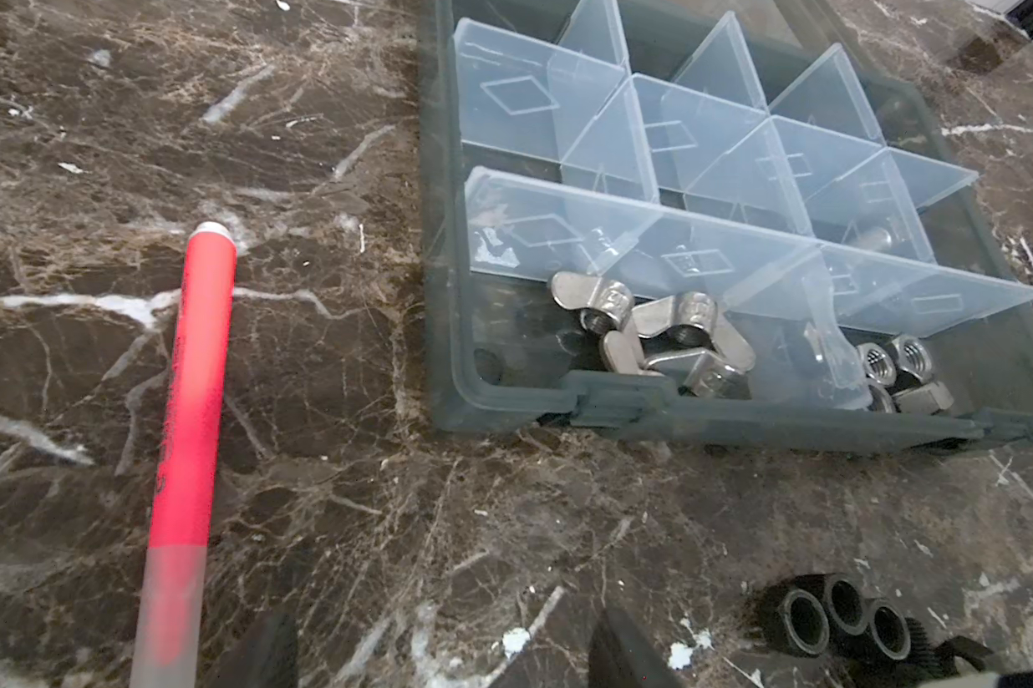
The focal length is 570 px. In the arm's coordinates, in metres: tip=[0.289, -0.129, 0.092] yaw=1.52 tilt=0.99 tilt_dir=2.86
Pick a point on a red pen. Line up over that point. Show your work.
Red pen: pixel (183, 503)
Where the gripper would land: (343, 644)
Gap right in the image ≈ -0.049 m
Gap up in the image ≈ 0.034 m
Image right, in the arm's axes = (cos(yaw), sin(yaw)) = (cos(1.52), sin(1.52)) = (0.051, 0.999)
Image up, in the arm's axes = (-sin(yaw), cos(yaw)) = (-0.999, 0.051)
Move = gap right * image right + gap up * image up = -0.049 * (0.051, 0.999) + 0.034 * (-0.999, 0.051) = (-0.036, -0.047) m
New position = tip + move = (0.289, -0.129) + (-0.036, -0.047) = (0.253, -0.176) m
Distance to move = sqrt((-0.036)^2 + (-0.047)^2) = 0.059 m
Lined up before the move (within 0.02 m)? 0.059 >= 0.02, so no
